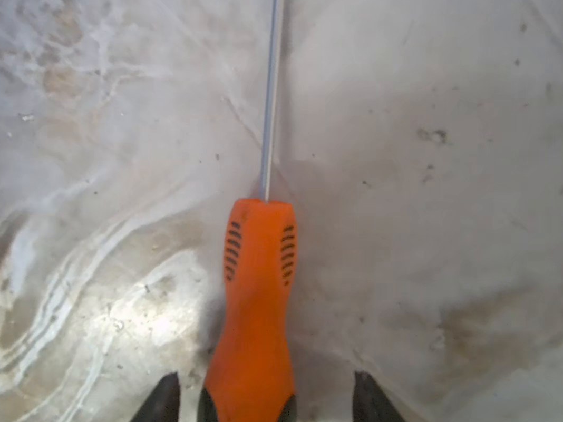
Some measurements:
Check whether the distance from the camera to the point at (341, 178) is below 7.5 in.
yes
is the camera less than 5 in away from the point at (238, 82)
yes
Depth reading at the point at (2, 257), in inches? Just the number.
4.2
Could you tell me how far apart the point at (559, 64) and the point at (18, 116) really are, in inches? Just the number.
5.7
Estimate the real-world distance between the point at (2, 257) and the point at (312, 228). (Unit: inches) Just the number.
3.7
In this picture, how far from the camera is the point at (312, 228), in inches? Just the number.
3.9
